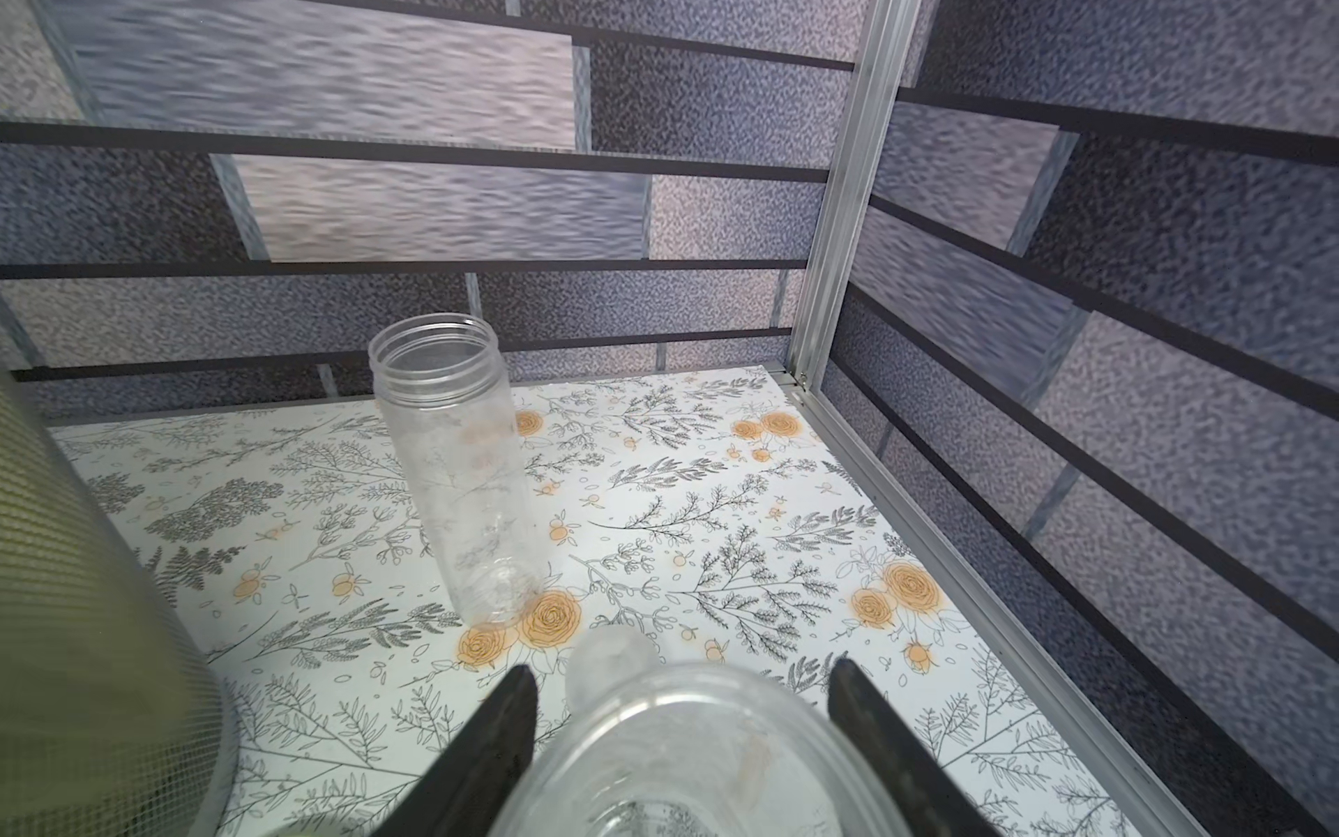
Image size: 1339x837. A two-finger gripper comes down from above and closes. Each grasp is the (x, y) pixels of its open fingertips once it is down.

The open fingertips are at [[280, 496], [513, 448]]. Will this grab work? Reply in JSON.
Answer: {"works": false, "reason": "misses"}

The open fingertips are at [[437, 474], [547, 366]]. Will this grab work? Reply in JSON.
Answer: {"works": false, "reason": "slips"}

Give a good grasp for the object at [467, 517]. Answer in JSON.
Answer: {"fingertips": [[345, 416], [536, 384]]}

